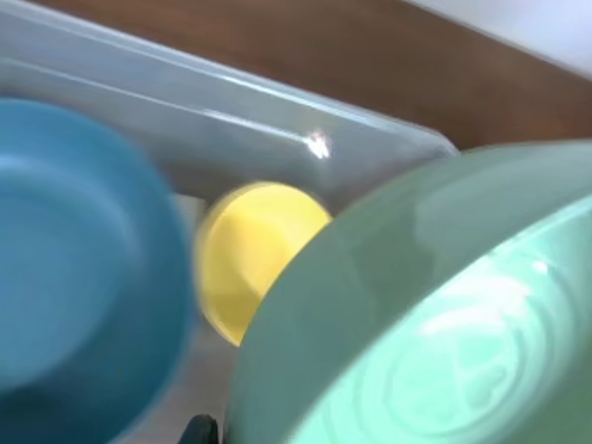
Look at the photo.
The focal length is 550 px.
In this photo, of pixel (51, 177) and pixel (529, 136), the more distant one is pixel (529, 136).
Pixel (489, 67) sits 623 mm from the camera.
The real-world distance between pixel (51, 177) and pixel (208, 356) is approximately 172 mm.
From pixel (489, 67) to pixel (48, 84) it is 480 mm.
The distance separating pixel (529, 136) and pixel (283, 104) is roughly 421 mm.
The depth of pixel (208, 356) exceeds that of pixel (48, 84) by 107 mm.
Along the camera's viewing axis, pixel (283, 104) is 318 mm out.
